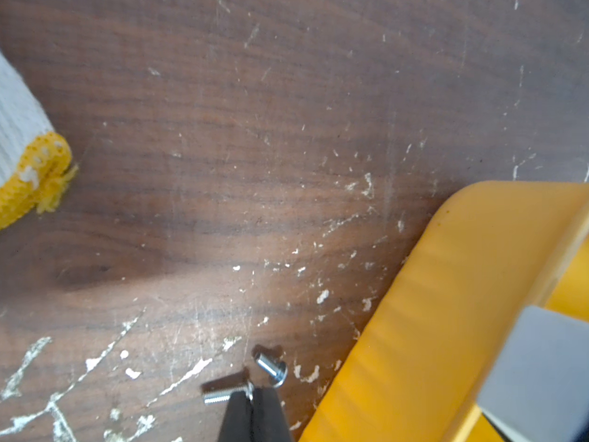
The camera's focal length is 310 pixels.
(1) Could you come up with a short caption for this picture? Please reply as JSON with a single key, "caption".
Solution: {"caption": "Small metal hardware on a scuffed wooden surface beside a yellow plastic object"}
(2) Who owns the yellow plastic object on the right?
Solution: Can't tell from the photo.
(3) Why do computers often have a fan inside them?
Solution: A fan moves air through the computer to keep its parts from overheating.
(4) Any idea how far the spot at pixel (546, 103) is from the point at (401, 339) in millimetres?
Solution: The estimated distance from the point at (401, 339) to the spot at pixel (546, 103) is 172 millimetres.
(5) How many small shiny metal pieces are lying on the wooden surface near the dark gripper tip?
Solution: There are two small shiny metal pieces.
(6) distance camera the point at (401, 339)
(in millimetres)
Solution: The photo places the point at (401, 339) at a depth of 155 millimetres.
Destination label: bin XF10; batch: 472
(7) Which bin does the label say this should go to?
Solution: Bin XF10.
